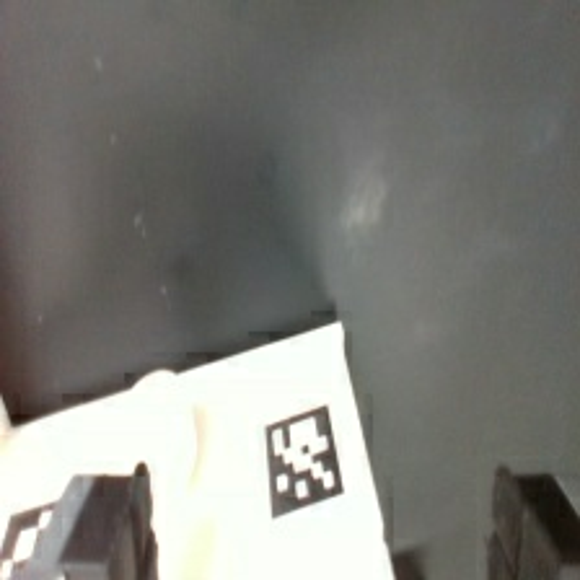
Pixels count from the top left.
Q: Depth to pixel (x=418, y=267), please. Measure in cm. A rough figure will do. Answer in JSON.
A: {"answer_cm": 14}
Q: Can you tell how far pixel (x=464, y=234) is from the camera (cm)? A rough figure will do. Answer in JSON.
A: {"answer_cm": 14}
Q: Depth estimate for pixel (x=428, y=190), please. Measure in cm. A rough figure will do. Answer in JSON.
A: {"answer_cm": 14}
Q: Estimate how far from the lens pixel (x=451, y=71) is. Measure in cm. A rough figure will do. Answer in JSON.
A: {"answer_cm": 13}
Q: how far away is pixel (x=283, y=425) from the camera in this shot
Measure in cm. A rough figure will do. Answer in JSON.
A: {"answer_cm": 13}
